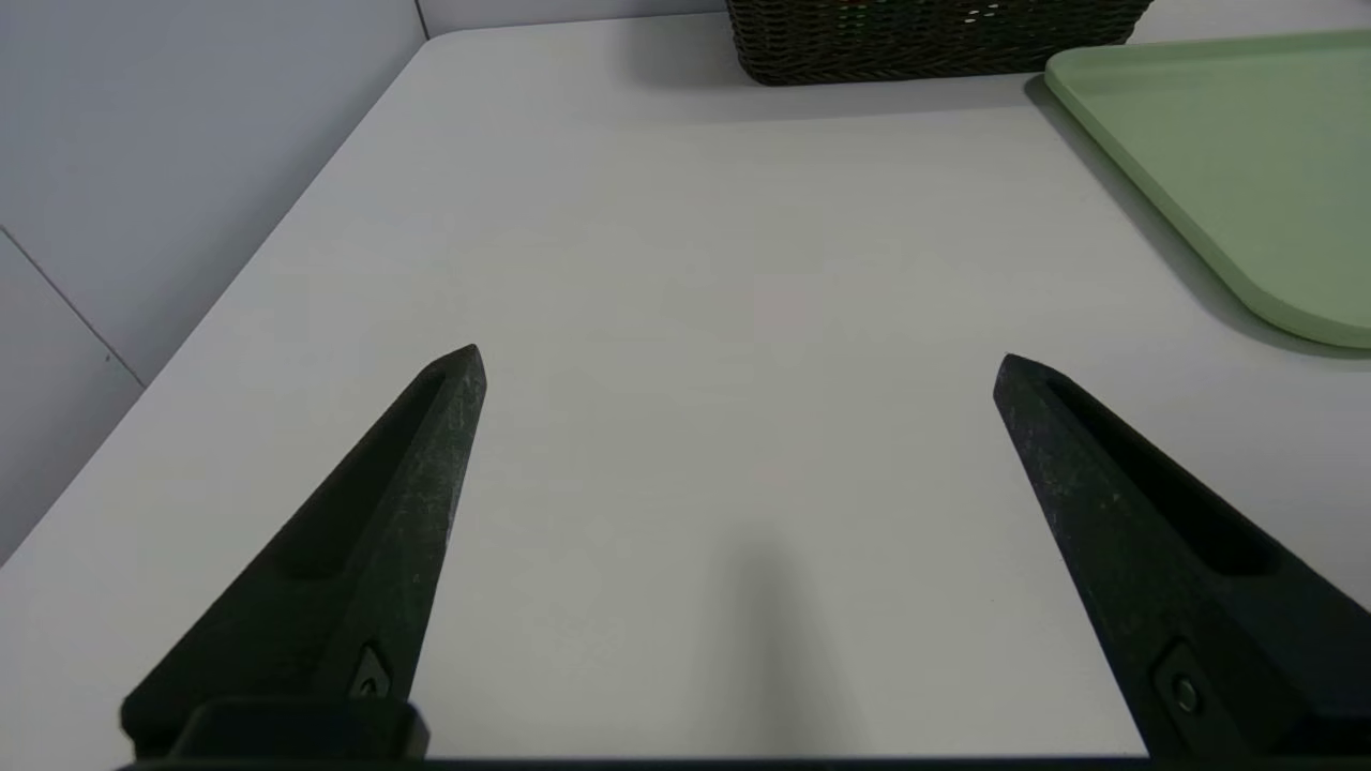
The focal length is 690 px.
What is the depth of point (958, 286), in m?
0.28
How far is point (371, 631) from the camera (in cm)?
7.5
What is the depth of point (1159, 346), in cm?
24.8
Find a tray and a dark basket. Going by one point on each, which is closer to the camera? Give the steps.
Tray: pixel (1225, 119), depth ≈ 36.0 cm
Dark basket: pixel (811, 41), depth ≈ 41.0 cm
Depths: 36.0 < 41.0
Closer: tray
